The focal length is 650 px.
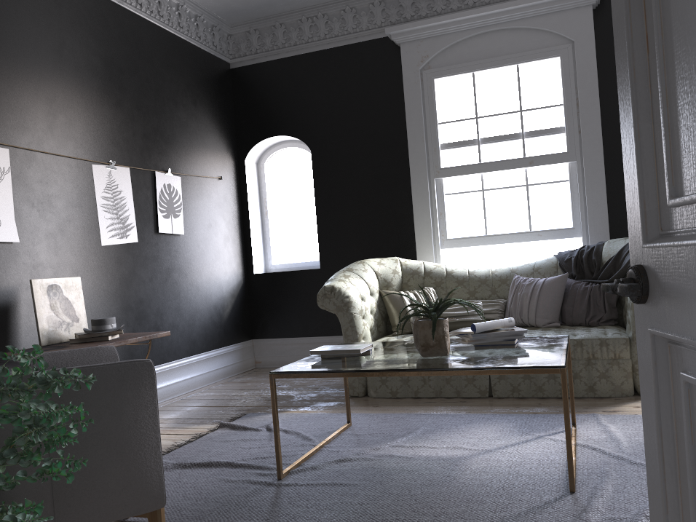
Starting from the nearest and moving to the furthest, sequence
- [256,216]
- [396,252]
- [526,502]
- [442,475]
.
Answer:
1. [526,502]
2. [442,475]
3. [396,252]
4. [256,216]

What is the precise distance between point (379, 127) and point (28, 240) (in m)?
3.73

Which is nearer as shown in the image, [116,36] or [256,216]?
[116,36]

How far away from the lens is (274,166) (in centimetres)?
770

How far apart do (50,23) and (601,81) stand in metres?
4.81

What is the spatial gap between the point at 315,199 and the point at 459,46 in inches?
85.5

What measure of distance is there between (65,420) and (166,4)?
17.4 ft

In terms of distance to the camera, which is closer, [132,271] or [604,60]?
[132,271]

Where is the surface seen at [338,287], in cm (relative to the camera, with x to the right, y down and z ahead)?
(-8, 22, 534)

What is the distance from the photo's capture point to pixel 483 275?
5.94 meters

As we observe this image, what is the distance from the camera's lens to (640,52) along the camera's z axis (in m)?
1.24

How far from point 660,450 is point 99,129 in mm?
5064

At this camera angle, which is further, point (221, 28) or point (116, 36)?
point (221, 28)

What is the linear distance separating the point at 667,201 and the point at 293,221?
659cm

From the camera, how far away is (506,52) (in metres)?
6.35

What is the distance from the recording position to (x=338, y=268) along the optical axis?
279 inches

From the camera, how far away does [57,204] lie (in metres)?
4.81

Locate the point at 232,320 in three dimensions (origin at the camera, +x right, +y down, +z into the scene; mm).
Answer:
(-1268, 657, 7072)

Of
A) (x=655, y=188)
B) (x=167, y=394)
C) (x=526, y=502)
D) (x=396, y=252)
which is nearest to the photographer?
(x=655, y=188)

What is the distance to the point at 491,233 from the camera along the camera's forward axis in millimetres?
6494

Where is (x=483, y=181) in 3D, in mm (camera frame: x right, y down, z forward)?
(1363, -796, 6510)

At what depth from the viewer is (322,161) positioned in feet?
23.4

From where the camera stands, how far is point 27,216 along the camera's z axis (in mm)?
4533
